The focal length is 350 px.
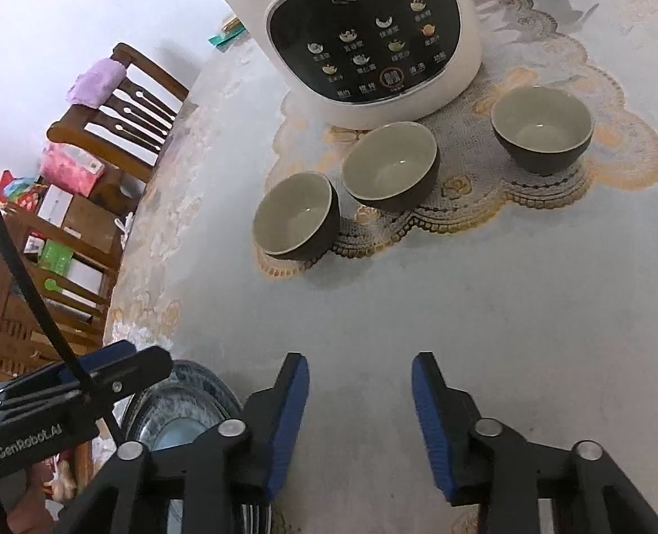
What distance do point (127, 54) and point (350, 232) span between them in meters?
1.043

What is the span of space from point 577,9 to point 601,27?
0.044 m

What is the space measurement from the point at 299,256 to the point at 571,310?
0.155 meters

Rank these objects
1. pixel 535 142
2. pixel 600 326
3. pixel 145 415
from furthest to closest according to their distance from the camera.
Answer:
pixel 145 415
pixel 535 142
pixel 600 326

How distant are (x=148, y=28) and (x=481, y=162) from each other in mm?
1323

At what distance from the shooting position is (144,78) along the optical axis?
0.886 m

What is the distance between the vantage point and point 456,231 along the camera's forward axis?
0.187m

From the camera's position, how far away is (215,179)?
349 mm

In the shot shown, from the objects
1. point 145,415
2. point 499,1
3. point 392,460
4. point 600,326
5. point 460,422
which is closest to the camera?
point 460,422

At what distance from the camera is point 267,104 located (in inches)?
14.64

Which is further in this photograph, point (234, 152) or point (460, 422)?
point (234, 152)

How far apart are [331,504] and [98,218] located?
1.823m

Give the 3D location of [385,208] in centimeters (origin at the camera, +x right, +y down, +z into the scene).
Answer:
(3.2, -3.3, 19.3)

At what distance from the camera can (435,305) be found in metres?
0.176

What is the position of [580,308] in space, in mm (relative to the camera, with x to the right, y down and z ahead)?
(121, 20, 135)

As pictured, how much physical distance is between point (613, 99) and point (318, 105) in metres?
0.220

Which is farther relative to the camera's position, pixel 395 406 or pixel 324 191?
pixel 324 191

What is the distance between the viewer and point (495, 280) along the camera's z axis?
0.164 meters

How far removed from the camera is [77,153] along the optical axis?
4.284 ft

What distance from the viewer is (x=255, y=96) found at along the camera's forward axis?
0.400m

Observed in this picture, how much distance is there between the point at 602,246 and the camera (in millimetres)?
139

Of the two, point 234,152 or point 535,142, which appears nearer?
point 535,142

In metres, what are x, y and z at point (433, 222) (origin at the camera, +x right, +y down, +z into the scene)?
(0.061, -0.026, 0.197)
